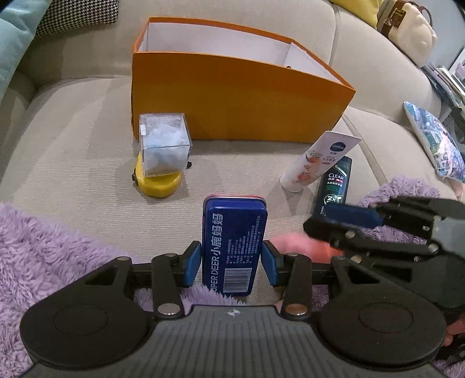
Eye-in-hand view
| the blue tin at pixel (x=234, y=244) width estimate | 3.7 cm. |
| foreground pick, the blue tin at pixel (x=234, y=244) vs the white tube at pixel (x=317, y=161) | The blue tin. |
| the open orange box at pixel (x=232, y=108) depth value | 24.2 cm. |
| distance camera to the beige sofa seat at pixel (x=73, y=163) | 21.0 cm. |
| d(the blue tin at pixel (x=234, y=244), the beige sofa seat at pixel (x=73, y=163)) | 22.5 cm. |
